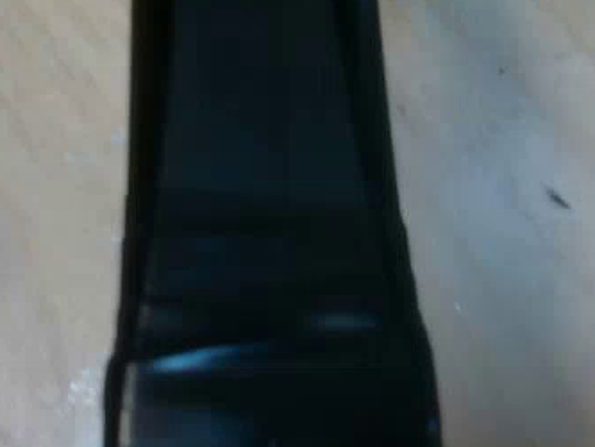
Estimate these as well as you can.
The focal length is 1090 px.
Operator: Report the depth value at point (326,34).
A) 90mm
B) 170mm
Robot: A) 90mm
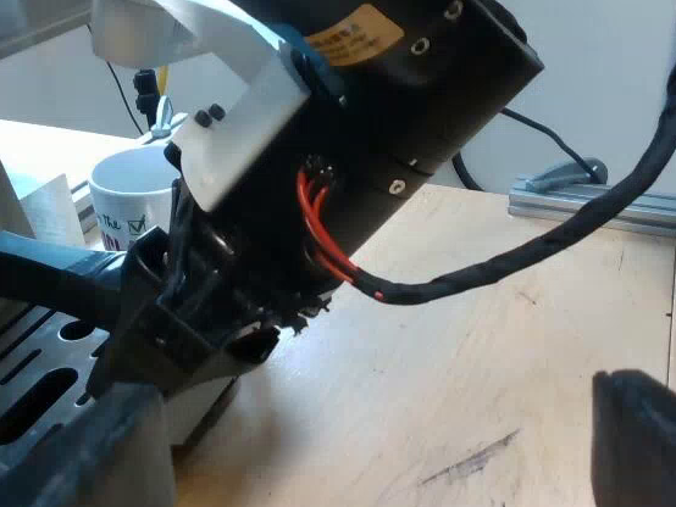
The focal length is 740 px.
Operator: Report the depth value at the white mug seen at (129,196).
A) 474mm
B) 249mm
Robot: A) 474mm
